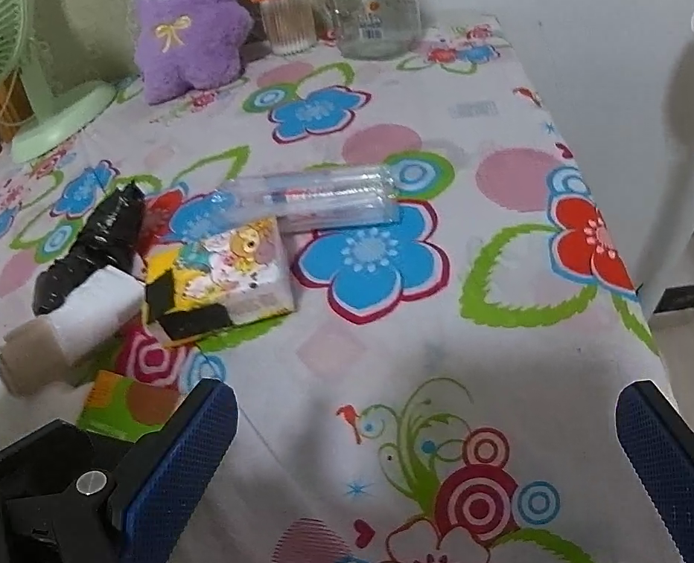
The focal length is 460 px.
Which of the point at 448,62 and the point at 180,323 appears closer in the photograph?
the point at 180,323

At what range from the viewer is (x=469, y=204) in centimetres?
24.5

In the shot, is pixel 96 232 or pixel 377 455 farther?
pixel 96 232

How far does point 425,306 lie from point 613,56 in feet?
1.744

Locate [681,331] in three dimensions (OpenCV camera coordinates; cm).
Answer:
(80.7, 13.7, 89.9)

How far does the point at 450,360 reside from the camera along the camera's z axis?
18.4cm

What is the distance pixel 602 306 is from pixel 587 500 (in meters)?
0.090

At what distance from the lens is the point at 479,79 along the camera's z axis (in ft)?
1.134

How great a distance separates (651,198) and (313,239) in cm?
68.9

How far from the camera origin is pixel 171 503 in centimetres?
8.1

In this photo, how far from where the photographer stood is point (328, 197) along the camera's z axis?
0.241 meters

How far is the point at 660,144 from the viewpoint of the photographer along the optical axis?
1.897 ft

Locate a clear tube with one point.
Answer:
[318,198]

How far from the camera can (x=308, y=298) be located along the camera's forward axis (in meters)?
0.223

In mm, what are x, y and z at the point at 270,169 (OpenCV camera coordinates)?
(-54, -76, 308)

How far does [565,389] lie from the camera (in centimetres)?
16.2

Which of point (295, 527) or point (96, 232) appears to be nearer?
point (295, 527)

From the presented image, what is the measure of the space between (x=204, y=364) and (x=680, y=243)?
675mm
